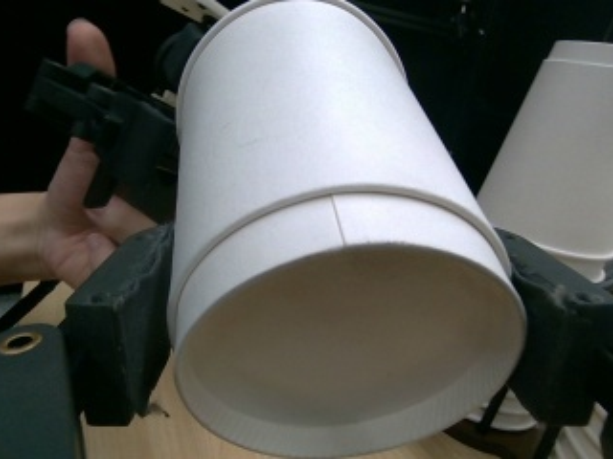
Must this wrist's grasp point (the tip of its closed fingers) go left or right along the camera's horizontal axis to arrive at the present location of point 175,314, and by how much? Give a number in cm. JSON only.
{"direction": "left", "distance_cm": 2.6}

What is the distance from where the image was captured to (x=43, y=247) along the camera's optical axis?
25.8cm

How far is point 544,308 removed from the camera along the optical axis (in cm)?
7.5

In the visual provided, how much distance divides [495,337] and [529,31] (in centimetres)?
160.1

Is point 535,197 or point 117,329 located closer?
point 117,329

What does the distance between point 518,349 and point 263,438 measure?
0.056m

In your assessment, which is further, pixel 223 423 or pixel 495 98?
pixel 495 98

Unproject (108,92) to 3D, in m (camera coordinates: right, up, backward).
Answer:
(-0.069, 0.048, -0.141)

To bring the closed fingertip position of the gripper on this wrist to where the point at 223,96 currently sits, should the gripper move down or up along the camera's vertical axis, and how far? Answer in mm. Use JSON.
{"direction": "up", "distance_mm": 39}

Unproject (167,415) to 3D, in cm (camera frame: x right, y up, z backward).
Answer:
(-9.1, -12.2, -26.5)

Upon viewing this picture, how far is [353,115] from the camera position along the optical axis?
80 millimetres

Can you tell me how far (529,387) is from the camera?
8.0cm

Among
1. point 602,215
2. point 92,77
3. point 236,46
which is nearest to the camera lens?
point 236,46

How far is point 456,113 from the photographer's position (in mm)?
1540

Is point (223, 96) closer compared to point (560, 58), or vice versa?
point (223, 96)

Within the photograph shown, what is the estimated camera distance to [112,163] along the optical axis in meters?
0.123

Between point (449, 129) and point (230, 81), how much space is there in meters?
1.613

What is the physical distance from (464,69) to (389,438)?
1.601 m

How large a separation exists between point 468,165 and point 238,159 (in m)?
1.663

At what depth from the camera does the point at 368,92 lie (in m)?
0.088

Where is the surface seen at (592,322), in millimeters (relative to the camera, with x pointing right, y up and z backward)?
(46, -15, -69)

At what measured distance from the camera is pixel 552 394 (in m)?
0.074

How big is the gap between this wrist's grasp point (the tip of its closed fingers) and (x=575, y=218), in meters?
0.192

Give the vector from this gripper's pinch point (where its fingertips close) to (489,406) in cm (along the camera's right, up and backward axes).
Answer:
(11.6, -10.7, -16.4)

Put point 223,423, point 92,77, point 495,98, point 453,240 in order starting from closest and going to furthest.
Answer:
point 453,240
point 223,423
point 92,77
point 495,98

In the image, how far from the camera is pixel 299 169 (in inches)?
2.73

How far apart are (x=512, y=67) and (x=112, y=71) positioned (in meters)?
1.537
